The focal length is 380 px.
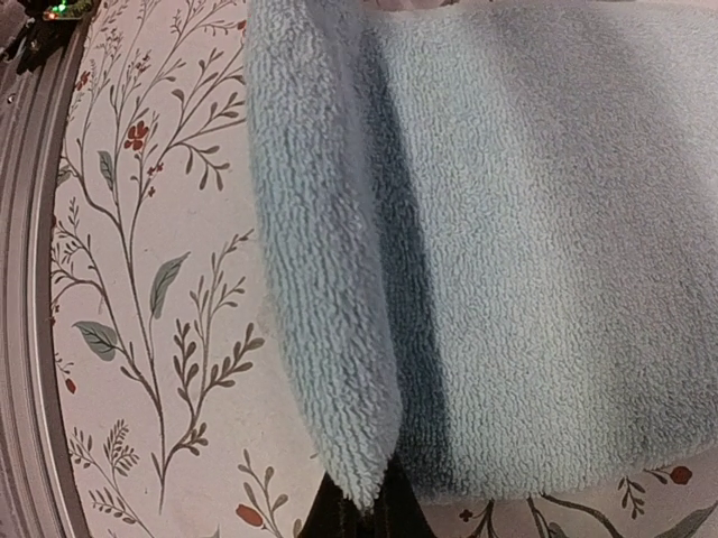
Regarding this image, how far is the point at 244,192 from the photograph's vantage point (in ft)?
0.430

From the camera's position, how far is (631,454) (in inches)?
3.14

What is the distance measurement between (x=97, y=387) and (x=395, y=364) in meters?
0.131

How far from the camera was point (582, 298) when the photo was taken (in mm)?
90

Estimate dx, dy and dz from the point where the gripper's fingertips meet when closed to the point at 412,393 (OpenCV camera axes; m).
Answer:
(0.012, -0.019, 0.003)

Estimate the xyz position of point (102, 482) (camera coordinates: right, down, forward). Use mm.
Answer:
(-115, 96, 125)

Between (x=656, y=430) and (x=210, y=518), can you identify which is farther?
(x=210, y=518)

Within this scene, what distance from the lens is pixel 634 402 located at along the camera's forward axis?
0.081m

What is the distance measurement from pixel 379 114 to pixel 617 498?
0.468ft

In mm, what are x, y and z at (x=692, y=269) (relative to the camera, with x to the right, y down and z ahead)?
(97, 1, 83)

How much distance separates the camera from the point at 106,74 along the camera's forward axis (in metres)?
0.170

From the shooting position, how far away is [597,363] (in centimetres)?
8.6

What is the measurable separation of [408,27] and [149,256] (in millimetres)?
129

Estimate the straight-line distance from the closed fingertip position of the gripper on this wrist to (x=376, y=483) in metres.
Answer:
0.023

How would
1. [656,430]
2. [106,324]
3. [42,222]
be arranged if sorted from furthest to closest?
[42,222] → [106,324] → [656,430]

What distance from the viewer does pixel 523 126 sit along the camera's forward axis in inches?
3.97

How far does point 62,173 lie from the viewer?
6.39 inches

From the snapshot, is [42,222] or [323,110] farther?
[42,222]

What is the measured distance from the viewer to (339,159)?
93mm

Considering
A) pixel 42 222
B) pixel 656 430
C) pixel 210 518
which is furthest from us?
pixel 42 222

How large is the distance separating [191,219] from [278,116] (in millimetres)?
65

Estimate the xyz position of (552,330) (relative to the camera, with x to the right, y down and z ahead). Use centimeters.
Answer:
(5.0, 1.7, 9.0)

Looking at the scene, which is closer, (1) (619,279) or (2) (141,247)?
(1) (619,279)

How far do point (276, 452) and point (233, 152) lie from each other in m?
0.108

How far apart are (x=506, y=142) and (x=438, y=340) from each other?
0.194 ft

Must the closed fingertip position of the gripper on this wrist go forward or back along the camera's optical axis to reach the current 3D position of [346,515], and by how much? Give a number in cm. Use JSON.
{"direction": "back", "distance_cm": 3.0}

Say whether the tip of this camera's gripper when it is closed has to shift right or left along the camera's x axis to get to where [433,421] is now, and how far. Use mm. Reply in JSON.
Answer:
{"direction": "right", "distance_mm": 18}
